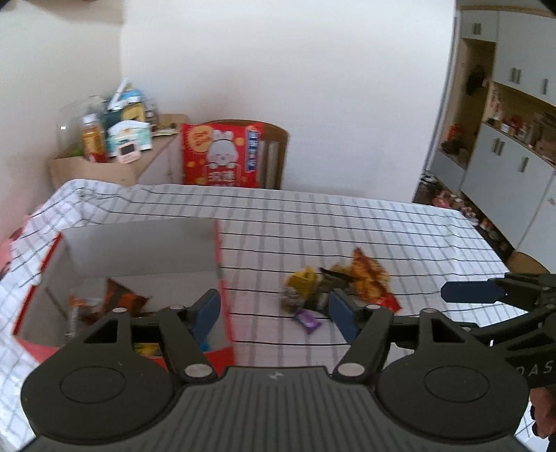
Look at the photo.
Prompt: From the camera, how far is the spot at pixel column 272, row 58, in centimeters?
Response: The depth is 96.1 centimeters.

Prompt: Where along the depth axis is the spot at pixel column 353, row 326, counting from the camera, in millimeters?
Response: About 102 millimeters from the camera.

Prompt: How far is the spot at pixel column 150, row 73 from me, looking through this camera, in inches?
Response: I'd estimate 37.4 inches.

